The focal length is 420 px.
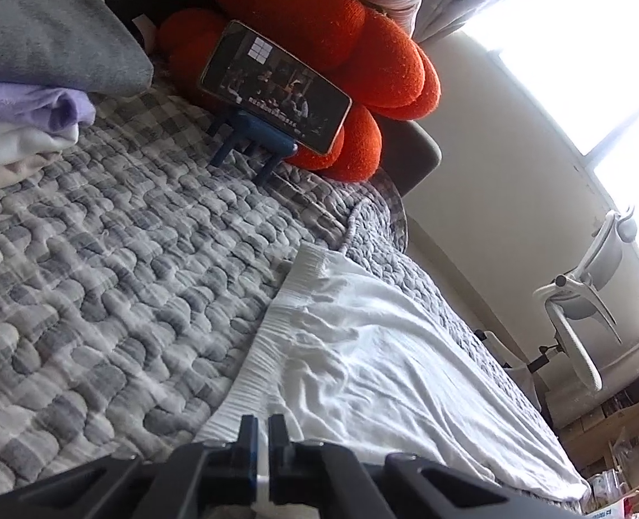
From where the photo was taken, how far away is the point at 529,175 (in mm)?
2008

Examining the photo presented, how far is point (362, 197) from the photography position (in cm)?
61.8

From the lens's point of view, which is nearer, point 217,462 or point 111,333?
point 217,462

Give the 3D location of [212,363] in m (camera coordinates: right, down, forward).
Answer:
(-0.060, 0.058, 0.224)

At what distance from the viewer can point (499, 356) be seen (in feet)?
6.329

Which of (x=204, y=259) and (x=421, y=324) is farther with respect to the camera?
(x=421, y=324)

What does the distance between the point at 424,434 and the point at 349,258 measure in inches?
6.38

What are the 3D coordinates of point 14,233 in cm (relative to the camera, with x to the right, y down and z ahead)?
(-16.4, -2.1, 18.6)

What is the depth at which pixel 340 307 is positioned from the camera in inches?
12.07

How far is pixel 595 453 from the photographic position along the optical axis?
6.326ft

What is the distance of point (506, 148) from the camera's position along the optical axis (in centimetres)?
200.1

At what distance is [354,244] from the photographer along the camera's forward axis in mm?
428

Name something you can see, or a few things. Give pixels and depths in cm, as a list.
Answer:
- grey checked quilt (45,296): 17.5 cm
- orange cushion (325,44): 43.1 cm
- white garment (381,369): 30.1 cm
- blue stand (254,131): 37.3 cm

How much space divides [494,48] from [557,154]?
63.5 cm

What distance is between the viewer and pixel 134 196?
0.917ft

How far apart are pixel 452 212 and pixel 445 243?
179mm

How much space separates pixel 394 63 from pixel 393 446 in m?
0.410

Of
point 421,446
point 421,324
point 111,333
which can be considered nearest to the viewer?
point 111,333
